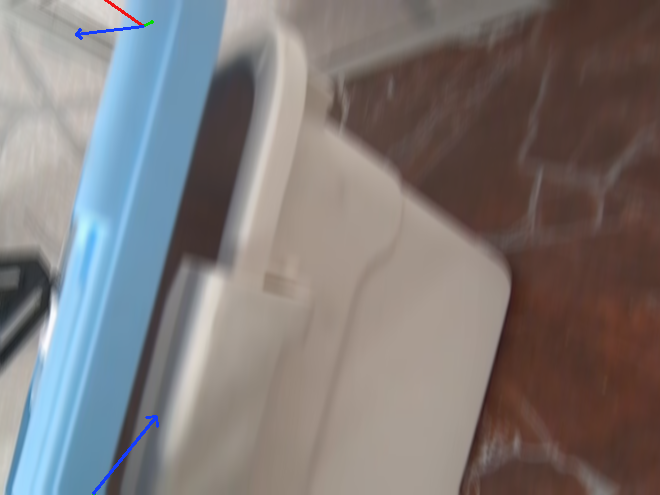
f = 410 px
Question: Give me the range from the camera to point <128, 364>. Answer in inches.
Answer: 3.1 inches.

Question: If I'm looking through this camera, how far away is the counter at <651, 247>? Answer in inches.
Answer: 7.7 inches.

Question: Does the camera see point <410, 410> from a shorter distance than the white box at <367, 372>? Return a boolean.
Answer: False

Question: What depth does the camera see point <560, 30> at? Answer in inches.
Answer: 10.2 inches.

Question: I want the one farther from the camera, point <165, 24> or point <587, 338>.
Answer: Point <587, 338>.

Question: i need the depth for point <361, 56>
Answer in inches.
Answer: 15.9 inches.

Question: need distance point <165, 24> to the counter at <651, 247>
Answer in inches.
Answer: 8.0 inches.

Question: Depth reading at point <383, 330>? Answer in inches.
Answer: 5.9 inches.

